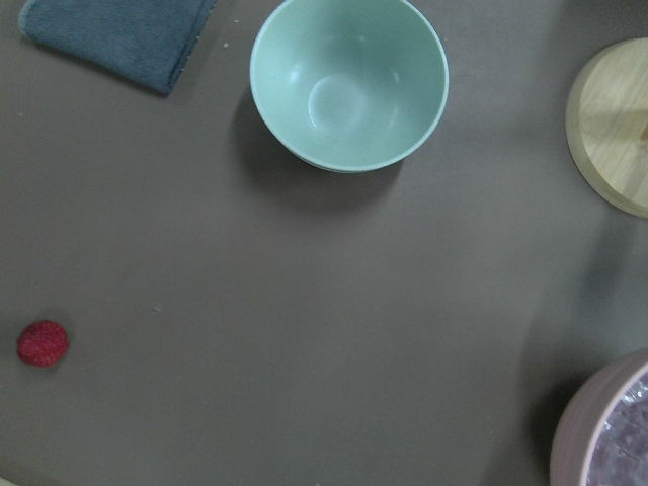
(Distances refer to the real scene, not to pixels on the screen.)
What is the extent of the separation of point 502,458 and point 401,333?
118mm

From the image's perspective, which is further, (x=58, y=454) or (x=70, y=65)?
(x=70, y=65)

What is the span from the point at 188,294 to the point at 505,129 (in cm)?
28.6

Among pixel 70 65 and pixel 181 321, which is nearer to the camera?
pixel 181 321

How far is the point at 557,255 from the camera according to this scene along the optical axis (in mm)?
372

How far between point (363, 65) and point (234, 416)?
28.3 centimetres

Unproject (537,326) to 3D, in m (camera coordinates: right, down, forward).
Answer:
(0.164, 0.066, 0.363)

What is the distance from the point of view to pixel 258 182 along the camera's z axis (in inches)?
14.68

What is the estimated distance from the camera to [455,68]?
387 millimetres

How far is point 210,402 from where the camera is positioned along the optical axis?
1.143 feet

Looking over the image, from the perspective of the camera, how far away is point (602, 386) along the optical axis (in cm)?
31.4

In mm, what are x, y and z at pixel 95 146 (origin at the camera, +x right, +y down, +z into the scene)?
(-183, -76, 373)

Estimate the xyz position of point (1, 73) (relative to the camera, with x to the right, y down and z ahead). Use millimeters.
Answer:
(-265, -138, 381)

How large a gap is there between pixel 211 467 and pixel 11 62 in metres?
0.360

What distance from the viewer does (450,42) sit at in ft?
1.284

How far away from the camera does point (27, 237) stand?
36.2cm

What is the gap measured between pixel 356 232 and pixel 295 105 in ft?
0.356

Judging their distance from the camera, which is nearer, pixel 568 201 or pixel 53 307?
pixel 53 307

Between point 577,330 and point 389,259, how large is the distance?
156mm

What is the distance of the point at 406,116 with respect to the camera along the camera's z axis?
36.9 cm

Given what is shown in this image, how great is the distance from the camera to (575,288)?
36.9 centimetres
